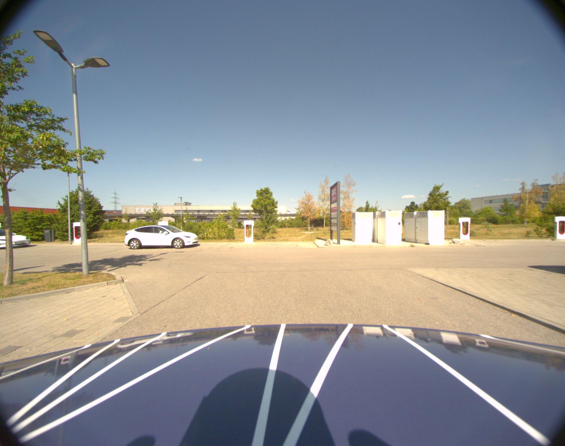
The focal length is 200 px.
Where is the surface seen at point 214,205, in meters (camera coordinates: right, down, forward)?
(-27.74, -8.08, 79.65)

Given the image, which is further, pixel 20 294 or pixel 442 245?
pixel 442 245

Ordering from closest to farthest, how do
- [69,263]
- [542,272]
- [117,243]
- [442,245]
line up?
[542,272]
[69,263]
[442,245]
[117,243]

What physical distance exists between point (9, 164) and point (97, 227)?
925 inches

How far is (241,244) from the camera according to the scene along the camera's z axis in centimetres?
1599

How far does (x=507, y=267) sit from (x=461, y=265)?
1206 mm

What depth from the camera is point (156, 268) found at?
298 inches

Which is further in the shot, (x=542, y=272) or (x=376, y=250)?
(x=376, y=250)

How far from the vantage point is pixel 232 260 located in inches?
356

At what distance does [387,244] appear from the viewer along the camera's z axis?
13063 mm

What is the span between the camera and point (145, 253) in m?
12.2

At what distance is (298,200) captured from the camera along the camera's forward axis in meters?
32.3

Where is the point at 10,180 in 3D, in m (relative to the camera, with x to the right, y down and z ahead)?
(-6.45, -1.06, 4.68)

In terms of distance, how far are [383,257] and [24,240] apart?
981 inches

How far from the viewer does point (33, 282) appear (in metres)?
5.70

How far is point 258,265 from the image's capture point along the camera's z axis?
8027 millimetres

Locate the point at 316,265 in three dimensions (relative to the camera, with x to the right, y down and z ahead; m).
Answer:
(1.29, 1.54, 7.69)

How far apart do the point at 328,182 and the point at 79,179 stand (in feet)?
106

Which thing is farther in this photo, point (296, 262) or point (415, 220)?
point (415, 220)

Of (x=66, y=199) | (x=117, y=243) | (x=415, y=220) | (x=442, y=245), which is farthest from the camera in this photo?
(x=66, y=199)

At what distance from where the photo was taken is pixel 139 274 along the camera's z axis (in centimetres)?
680

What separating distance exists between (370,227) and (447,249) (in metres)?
4.63

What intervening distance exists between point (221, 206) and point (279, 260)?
7559 centimetres
